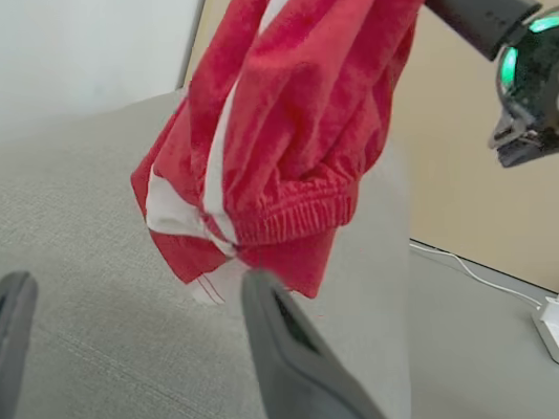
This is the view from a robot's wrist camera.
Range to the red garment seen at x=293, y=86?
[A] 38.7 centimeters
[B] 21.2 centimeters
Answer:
[B] 21.2 centimeters
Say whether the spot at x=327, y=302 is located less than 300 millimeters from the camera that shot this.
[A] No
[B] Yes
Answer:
[A] No
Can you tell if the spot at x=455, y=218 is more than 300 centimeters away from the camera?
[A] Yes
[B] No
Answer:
[B] No
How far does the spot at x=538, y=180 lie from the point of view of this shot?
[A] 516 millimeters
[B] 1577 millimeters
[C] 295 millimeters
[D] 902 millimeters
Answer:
[B] 1577 millimeters
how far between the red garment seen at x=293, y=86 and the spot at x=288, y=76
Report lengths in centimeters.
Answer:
0.5 centimeters
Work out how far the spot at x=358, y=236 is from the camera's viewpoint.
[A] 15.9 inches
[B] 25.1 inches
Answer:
[B] 25.1 inches
